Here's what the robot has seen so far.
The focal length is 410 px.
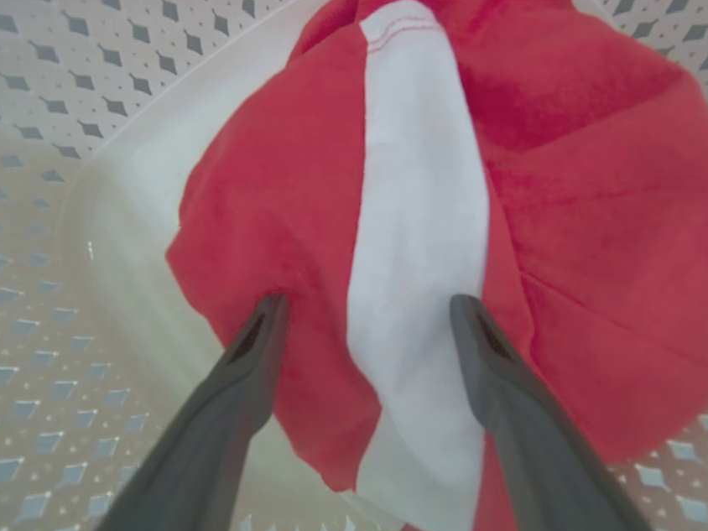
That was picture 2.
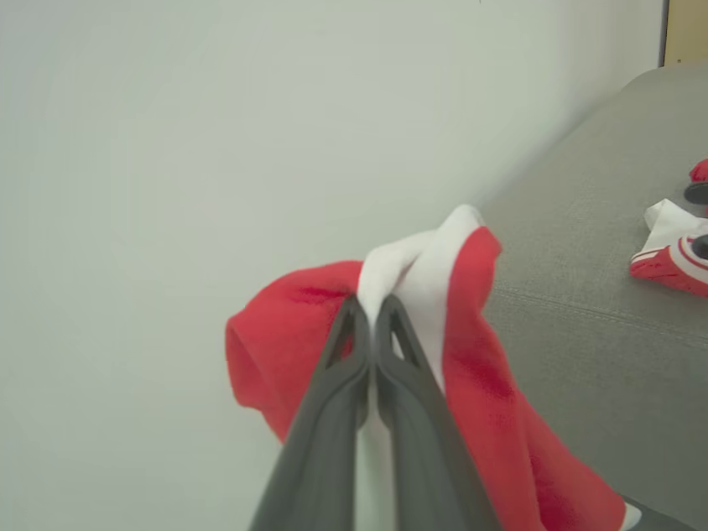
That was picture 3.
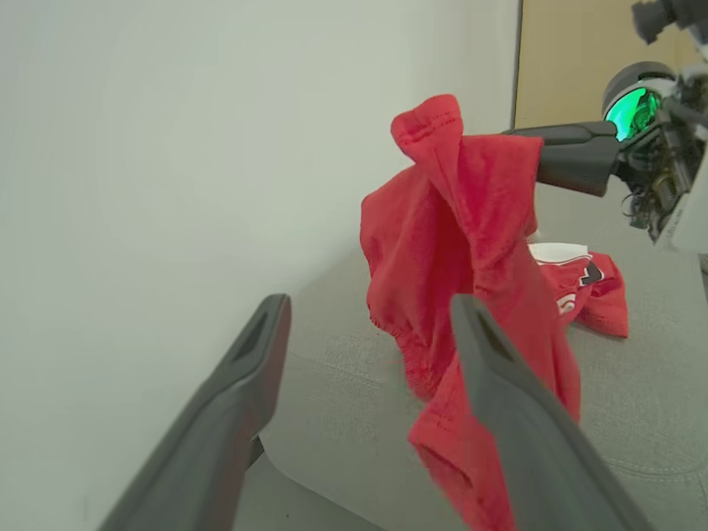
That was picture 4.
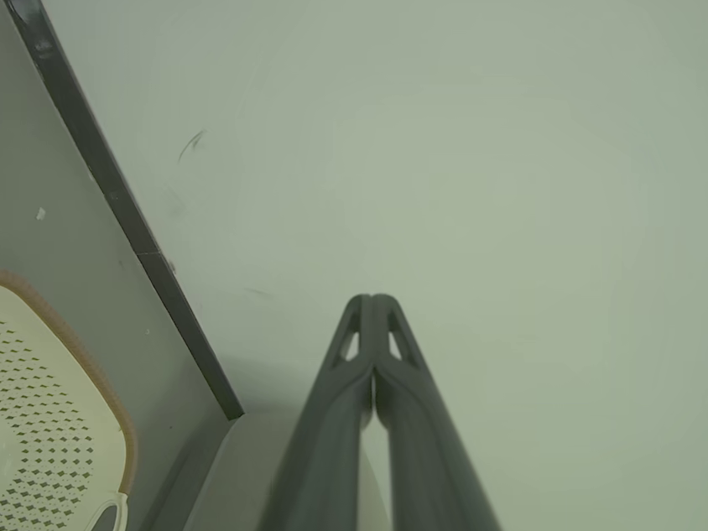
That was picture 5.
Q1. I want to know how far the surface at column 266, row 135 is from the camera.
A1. 21.9 in

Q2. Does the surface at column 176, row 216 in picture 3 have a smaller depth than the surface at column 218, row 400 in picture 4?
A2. no

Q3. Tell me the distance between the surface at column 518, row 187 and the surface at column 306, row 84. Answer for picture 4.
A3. 21.4 in

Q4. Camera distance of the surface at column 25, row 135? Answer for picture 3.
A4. 11.6 in

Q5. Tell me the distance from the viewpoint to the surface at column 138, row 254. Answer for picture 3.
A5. 14.5 in

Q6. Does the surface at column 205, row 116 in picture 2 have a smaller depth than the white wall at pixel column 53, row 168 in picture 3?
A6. yes

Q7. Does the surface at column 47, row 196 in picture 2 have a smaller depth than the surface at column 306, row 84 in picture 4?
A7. yes

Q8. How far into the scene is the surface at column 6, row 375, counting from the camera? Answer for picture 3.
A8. 12.4 in

